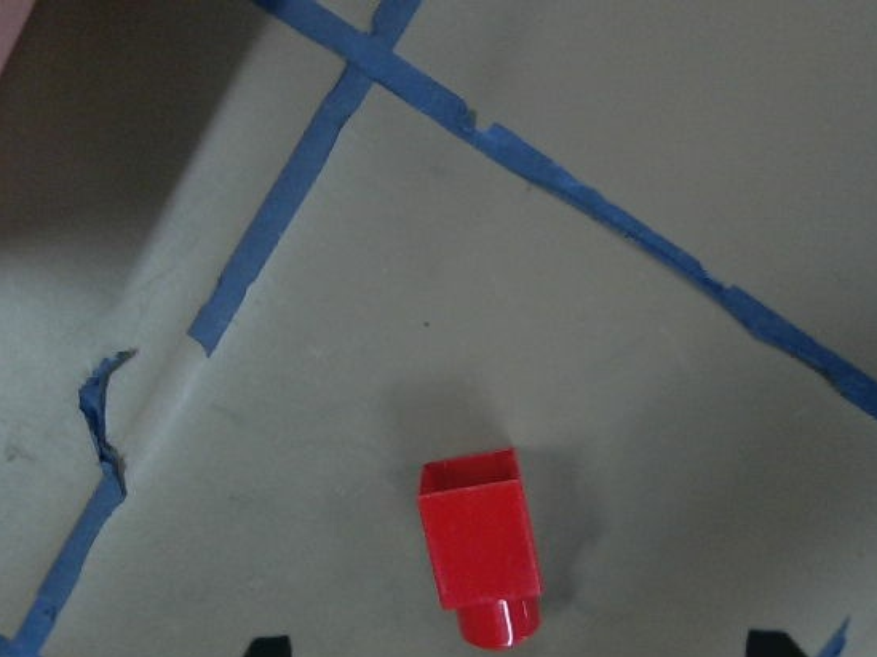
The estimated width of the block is 3.0 cm.
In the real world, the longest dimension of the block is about 6.1 cm.
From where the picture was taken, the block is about 21.7 cm away.
